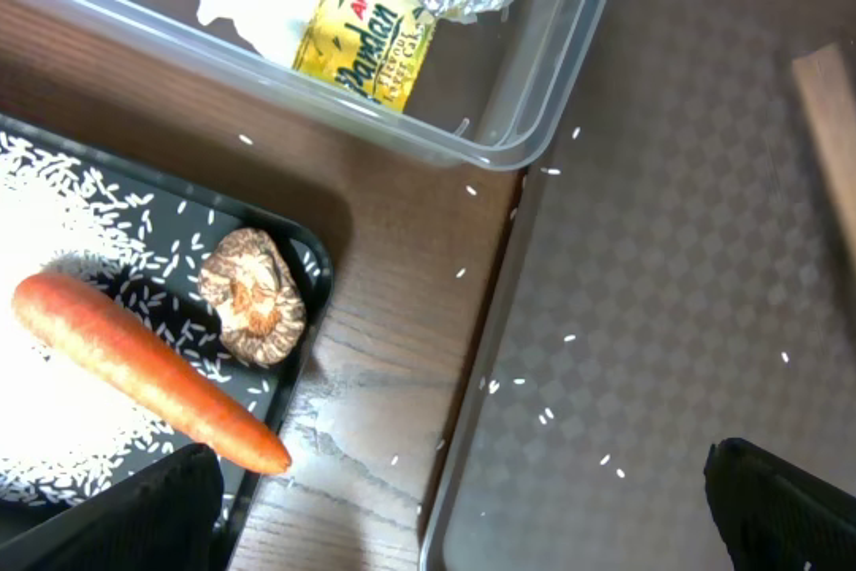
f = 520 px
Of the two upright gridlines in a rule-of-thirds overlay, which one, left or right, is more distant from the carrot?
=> right
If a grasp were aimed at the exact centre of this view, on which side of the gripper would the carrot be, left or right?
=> left
